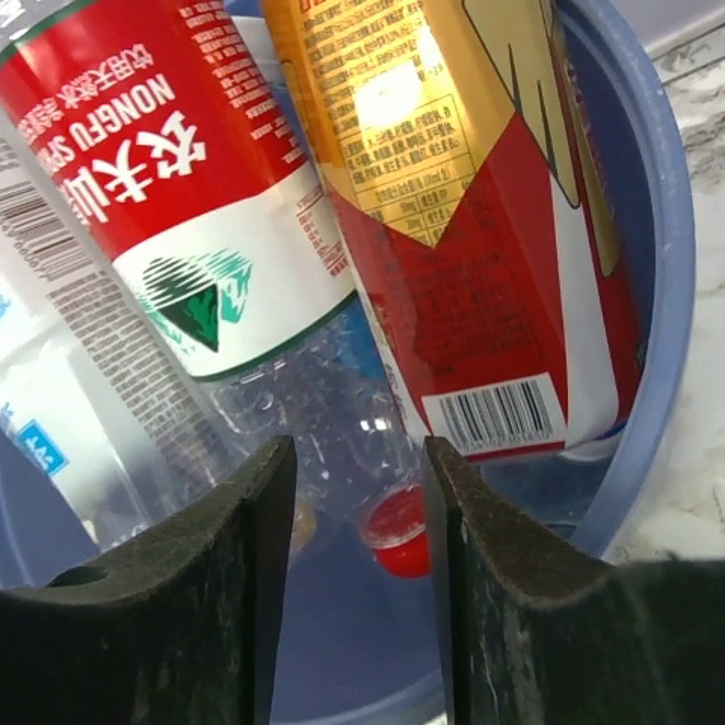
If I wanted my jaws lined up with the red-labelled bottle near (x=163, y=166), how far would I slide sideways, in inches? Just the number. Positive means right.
-1.8
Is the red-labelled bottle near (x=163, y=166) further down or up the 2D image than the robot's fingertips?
up
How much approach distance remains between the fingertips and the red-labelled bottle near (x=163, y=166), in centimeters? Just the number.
5.3
